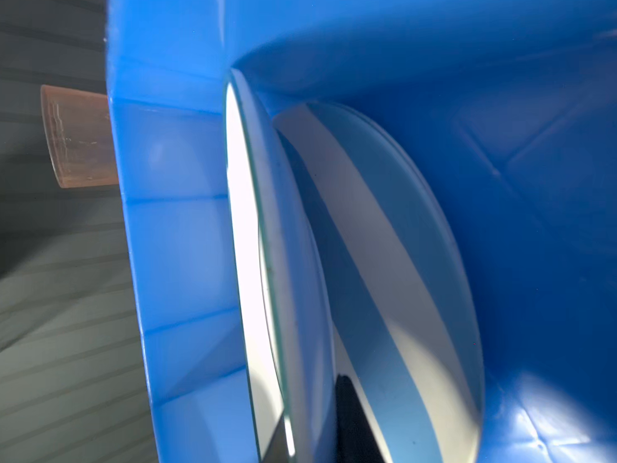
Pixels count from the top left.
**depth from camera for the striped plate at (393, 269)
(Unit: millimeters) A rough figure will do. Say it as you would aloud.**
one hundred three millimetres

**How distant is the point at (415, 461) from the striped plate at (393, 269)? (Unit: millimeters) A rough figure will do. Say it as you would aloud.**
seventy-one millimetres

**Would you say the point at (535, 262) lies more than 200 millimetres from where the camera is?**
nope

